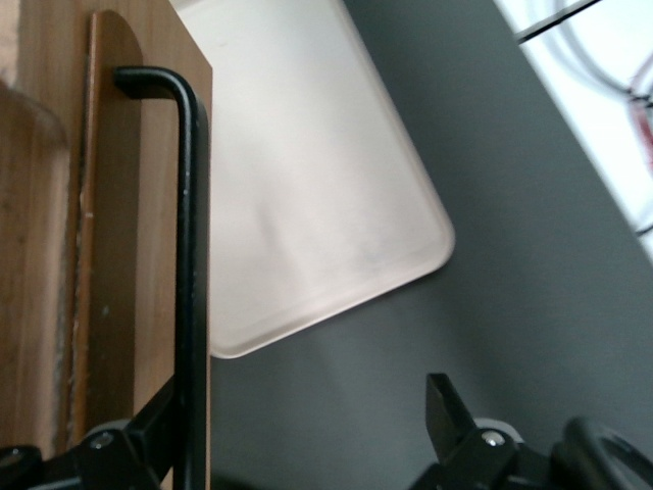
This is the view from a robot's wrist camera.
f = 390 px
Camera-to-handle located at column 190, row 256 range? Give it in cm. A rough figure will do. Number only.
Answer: 13
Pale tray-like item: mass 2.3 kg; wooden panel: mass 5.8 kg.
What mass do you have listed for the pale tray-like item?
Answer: Its listed mass is 2.3 kg.
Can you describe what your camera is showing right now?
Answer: I see a wooden panel with a black handle on the left, a pale tray-like item with rounded corners on a grey surface, parts of a black gripper at the bottom, and some cables at the top right.
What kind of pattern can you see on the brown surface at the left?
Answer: It has a wood grain pattern.
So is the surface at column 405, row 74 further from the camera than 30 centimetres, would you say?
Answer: yep
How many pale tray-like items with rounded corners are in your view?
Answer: There is one.
